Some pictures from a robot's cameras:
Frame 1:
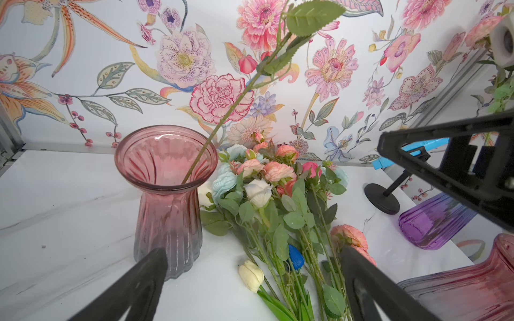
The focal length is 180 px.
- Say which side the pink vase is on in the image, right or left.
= left
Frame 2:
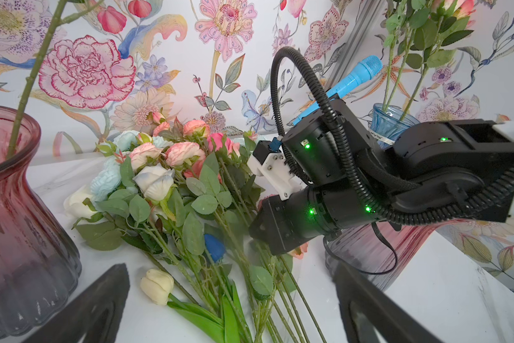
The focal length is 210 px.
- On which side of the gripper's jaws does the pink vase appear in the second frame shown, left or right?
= left
